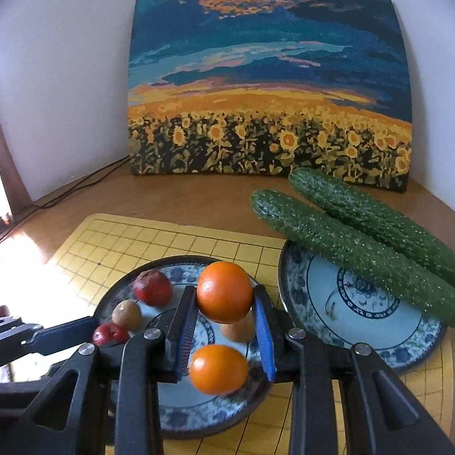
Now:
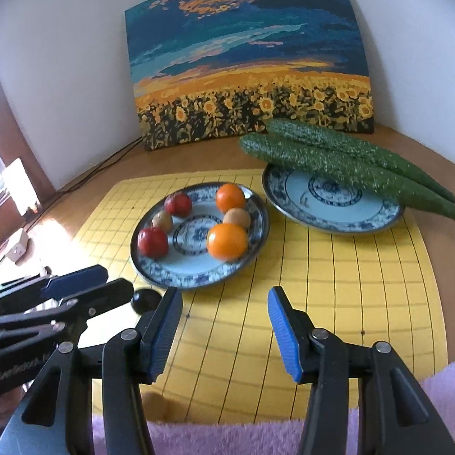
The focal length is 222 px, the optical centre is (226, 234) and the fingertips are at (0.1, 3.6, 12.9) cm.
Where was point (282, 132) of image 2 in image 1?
[311, 192]
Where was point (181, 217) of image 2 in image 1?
[155, 308]
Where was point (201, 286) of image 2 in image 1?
[175, 431]
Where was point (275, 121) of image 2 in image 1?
[302, 172]
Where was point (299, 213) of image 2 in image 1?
[323, 332]
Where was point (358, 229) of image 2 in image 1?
[392, 361]
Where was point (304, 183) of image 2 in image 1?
[331, 275]
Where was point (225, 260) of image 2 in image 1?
[213, 396]
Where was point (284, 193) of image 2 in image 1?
[305, 292]
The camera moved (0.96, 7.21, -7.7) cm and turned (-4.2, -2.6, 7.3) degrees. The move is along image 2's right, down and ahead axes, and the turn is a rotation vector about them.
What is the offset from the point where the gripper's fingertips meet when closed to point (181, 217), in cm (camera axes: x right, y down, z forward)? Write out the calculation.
In image 1: (155, 308)
Lens distortion: small
Without the rotation = (155, 308) rotated by (4.2, 2.6, -7.3) degrees = (176, 297)
Parallax in y = 297 - 217 = 80 px
Pixels from centre = 297 - 234 = 63 px
Depth = (focal length * move down - pixels from centre * move ahead) / parallax = (222 * 7.21 - 63 * (-7.7)) / 80 = (1600.62 - (-485.1)) / 80 = 2085.72 / 80 = 26.1 cm
Right of the camera = (x - centre x) * depth / focal length = (181 - 226) * 26.1 / 222 = -5.3 cm
Down from the camera = (y - centre y) * depth / focal length = (217 - 234) * 26.1 / 222 = -2.0 cm
Offset = (right, down, depth) - fingertips = (-5.3, -2.0, 26.1) - (0.1, 3.6, 12.9) = (-5.4, -5.6, 13.2) cm
Between the fingers? no
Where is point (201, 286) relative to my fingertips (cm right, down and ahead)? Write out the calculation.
In image 1: (175, 431)
Lens distortion: too large to triangulate
Depth by eye ~ 17.4 cm
Right of the camera = (x - centre x) * depth / focal length = (201 - 226) * 17.4 / 222 = -2.0 cm
Down from the camera = (y - centre y) * depth / focal length = (286 - 234) * 17.4 / 222 = 4.1 cm
Offset = (right, down, depth) - fingertips = (-2.0, 4.1, 17.4) - (0.1, 3.6, 12.9) = (-2.1, 0.5, 4.5) cm
Between the fingers? no
